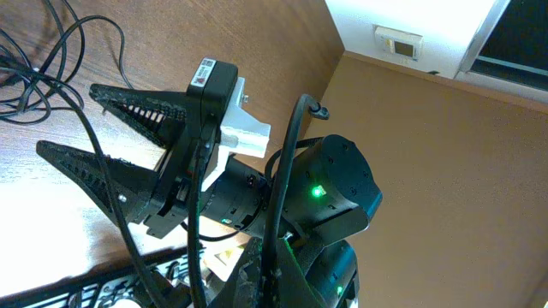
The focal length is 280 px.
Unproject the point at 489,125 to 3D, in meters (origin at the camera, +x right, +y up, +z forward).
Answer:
(0.648, 0.088, 0.830)

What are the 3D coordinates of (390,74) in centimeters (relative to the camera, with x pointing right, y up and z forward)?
(40.2, 27.9, 95.6)

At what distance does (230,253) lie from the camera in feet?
3.140

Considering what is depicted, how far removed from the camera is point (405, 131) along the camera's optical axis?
2.978 ft

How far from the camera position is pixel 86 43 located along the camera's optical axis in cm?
32.8

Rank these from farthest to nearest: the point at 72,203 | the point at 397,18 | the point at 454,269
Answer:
the point at 454,269, the point at 397,18, the point at 72,203

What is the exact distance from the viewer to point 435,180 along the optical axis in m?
0.852

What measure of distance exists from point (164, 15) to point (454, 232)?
0.910m

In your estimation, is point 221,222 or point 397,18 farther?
point 397,18

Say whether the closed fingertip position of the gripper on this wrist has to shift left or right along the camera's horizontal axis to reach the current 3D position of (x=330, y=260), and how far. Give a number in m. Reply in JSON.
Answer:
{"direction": "right", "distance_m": 0.051}

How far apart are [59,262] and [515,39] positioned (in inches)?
42.88

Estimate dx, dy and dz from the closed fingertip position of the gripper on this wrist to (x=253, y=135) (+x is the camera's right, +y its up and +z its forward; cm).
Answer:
(-1.2, 4.5, 7.3)

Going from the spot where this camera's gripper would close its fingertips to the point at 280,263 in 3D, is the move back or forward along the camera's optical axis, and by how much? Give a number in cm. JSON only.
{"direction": "back", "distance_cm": 2.2}

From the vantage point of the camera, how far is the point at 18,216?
1.146 feet

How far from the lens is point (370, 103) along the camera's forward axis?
96.3 cm

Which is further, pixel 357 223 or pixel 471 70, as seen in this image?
pixel 471 70

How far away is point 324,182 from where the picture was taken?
0.191 m

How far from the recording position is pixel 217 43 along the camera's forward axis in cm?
49.7

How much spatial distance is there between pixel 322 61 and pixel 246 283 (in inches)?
35.73

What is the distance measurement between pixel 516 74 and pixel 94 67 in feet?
3.474

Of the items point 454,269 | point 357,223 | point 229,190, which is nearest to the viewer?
point 357,223

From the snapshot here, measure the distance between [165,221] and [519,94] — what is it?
1042 millimetres

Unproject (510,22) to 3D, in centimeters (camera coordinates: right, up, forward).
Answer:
(56.1, 31.4, 65.4)

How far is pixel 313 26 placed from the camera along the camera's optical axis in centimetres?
75.3

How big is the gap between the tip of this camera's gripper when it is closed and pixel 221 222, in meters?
0.148

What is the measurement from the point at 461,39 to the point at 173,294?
846 mm

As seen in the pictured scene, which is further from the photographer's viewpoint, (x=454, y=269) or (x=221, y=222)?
(x=454, y=269)
